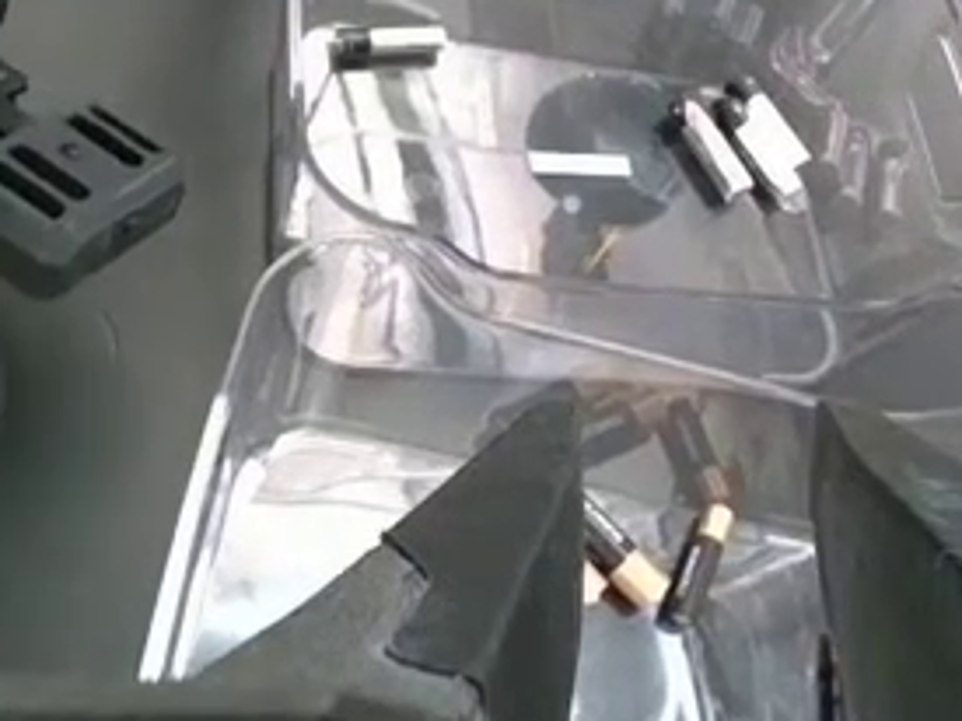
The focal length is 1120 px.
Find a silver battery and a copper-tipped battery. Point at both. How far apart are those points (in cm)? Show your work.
Silver battery: pixel (718, 162), depth ≈ 47.2 cm
Copper-tipped battery: pixel (711, 530), depth ≈ 37.9 cm
Gap across the image ≈ 13.3 cm
Depth gap = 47.2 - 37.9 = 9.3 cm
Straight-line distance = sqrt(gap across the image^2 + depth gap^2) = sqrt(13.3^2 + 9.3^2) = 16.2 cm
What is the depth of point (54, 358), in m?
0.354
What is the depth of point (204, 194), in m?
0.402
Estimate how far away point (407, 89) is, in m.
0.453
